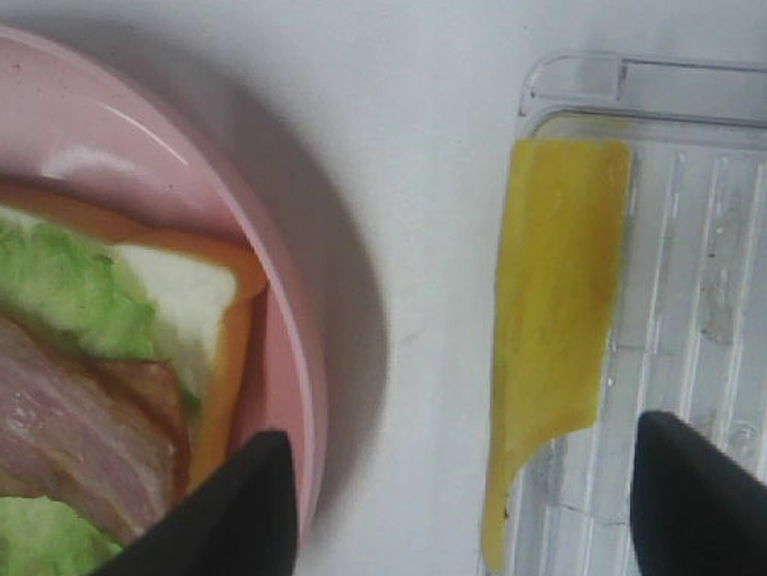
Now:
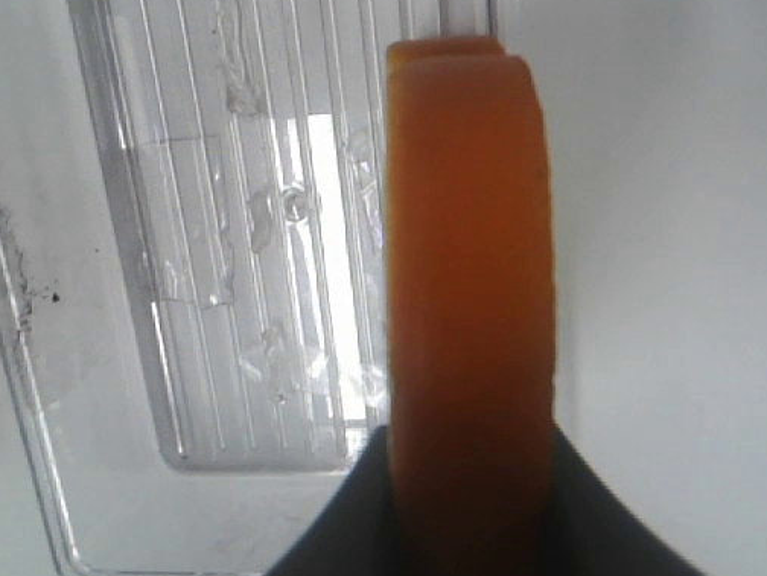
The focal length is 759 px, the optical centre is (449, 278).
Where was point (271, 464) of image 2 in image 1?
out of view
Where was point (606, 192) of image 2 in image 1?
out of view
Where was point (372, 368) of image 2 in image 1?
out of view
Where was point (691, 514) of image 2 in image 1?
out of view
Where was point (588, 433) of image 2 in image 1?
out of view
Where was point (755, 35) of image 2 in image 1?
out of view
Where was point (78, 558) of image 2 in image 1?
out of view
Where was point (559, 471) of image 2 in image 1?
on the gripper
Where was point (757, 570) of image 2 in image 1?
out of view
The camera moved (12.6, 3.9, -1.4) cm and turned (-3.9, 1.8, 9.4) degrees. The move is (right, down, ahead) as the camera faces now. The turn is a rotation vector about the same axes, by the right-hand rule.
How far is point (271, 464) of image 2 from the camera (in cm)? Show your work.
In image 1: out of view, so can't triangulate
Estimated depth ~ 26.0 cm
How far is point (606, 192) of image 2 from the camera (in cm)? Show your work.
In image 1: out of view, so can't triangulate
Estimated depth ~ 22.1 cm
